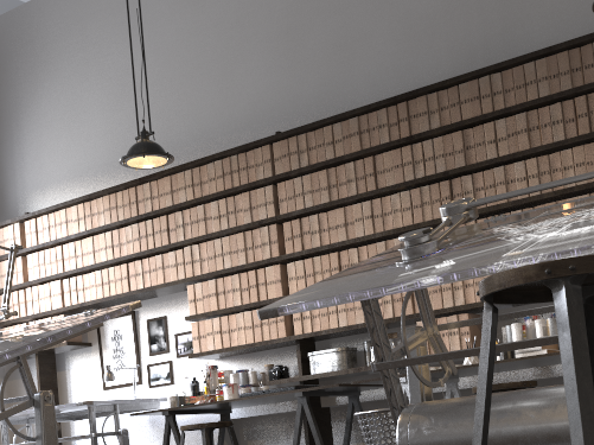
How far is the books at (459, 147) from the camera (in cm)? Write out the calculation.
Edges: (456, 131), (460, 167)
Real size: about 22.0 cm
Apparent size = sqrt((460 - 456)^2 + (167 - 131)^2) = 36 px
Focal length: about 1050 px
Distance from the camera = focal length * real size / apparent size = 1050 * 22.0 / 36 = 641.7 cm
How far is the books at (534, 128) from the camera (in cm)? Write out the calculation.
Edges: (531, 109), (536, 147)
Real size: about 21.7 cm
Apparent size = sqrt((536 - 531)^2 + (147 - 109)^2) = 38 px
Distance from the camera = focal length * real size / apparent size = 1050 * 21.7 / 38 = 599.6 cm
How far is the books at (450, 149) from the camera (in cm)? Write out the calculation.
Edges: (449, 134), (448, 170)
Real size: about 22.1 cm
Apparent size = sqrt((449 - 448)^2 + (170 - 134)^2) = 36 px
Distance from the camera = focal length * real size / apparent size = 1050 * 22.1 / 36 = 644.6 cm
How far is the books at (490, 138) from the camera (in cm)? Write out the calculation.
Edges: (489, 121), (493, 158)
Real size: about 21.7 cm
Apparent size = sqrt((493 - 489)^2 + (158 - 121)^2) = 37 px
Distance from the camera = focal length * real size / apparent size = 1050 * 21.7 / 37 = 615.8 cm
